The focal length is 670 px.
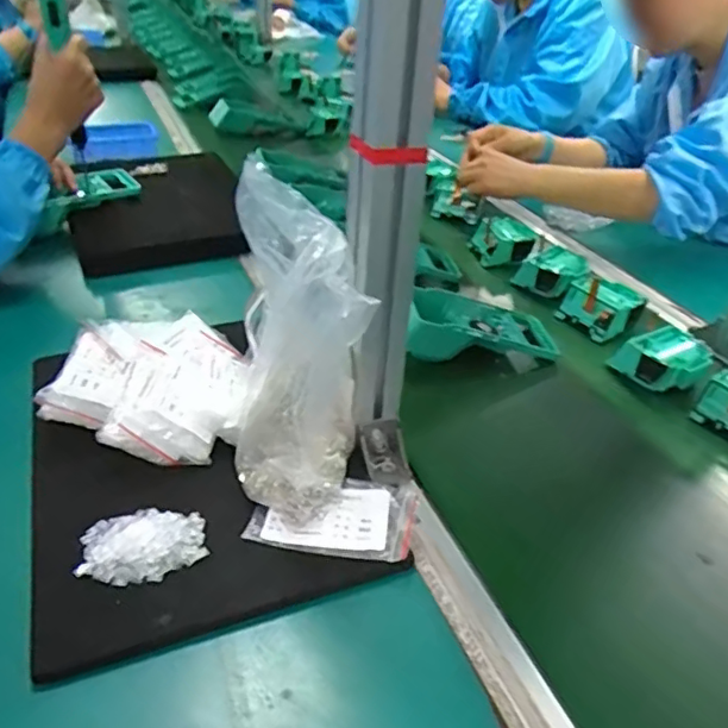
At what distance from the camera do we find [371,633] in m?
0.420

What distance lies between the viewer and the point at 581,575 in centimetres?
59.5

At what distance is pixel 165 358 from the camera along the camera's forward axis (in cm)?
57.5

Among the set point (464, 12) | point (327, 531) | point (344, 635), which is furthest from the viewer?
point (464, 12)

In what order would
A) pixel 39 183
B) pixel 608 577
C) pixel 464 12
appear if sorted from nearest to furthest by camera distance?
pixel 608 577
pixel 39 183
pixel 464 12

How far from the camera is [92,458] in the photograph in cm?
51.9

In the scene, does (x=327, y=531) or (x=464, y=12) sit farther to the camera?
(x=464, y=12)

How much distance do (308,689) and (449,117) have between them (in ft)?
4.313

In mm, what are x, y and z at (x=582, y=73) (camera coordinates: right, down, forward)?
(449, -598, 1369)

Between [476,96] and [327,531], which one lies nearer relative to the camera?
[327,531]

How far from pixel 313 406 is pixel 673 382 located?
0.400 meters

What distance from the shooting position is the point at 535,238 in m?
0.889

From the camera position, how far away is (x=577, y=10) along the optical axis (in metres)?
1.341

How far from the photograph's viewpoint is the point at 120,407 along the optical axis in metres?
0.532

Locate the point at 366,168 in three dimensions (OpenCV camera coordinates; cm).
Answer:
(0.2, -12.9, 43.9)

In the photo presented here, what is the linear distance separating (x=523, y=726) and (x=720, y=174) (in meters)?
0.723

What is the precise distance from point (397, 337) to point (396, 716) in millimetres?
261

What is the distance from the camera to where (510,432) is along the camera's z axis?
0.627 m

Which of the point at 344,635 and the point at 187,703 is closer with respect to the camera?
the point at 187,703

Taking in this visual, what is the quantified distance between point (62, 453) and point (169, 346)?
5.00 inches

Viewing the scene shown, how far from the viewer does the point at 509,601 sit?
597 mm

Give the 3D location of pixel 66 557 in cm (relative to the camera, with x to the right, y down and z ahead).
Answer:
(-20.5, 13.3, 45.7)

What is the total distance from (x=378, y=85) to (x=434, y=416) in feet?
1.012
